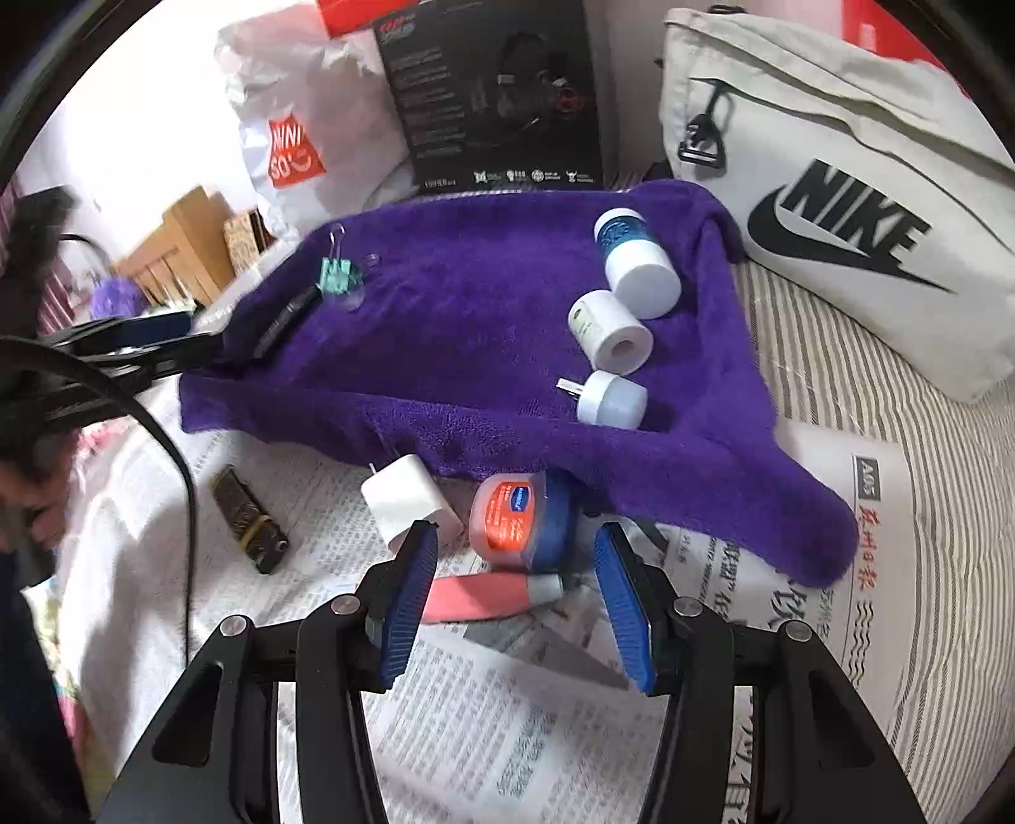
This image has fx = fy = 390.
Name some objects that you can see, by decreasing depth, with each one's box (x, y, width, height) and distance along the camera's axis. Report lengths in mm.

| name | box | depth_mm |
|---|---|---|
| green binder clip | [317, 224, 48, 87] | 263 |
| purple towel | [180, 181, 677, 405] | 201 |
| white plastic bottle | [594, 208, 87, 111] | 171 |
| white tape roll | [568, 290, 85, 86] | 157 |
| black lighter | [212, 465, 77, 109] | 149 |
| white power adapter | [556, 371, 92, 59] | 142 |
| white tape roll | [361, 454, 102, 99] | 134 |
| pink tube | [422, 572, 141, 52] | 121 |

